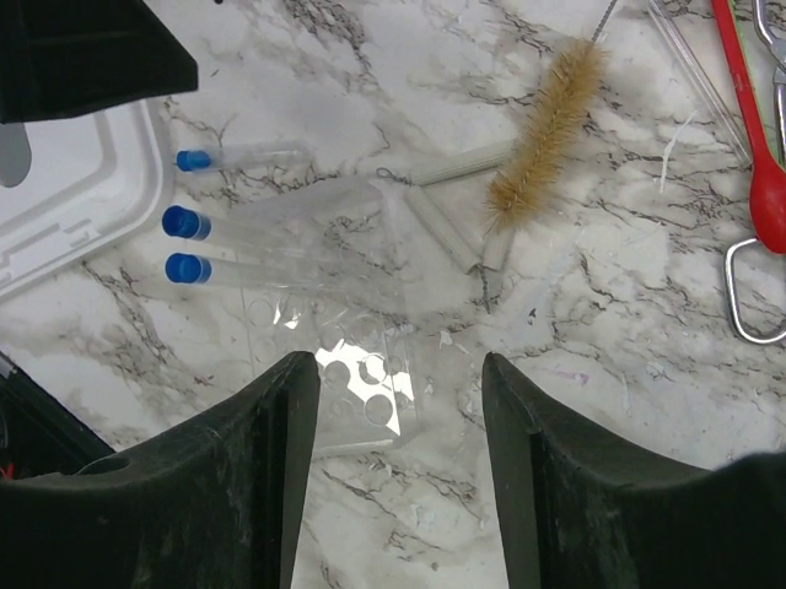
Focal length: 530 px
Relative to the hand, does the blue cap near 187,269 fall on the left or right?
left

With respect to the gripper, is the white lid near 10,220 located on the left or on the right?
left

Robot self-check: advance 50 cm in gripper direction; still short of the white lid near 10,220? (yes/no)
no

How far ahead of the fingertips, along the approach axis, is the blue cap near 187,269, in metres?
0.072 m

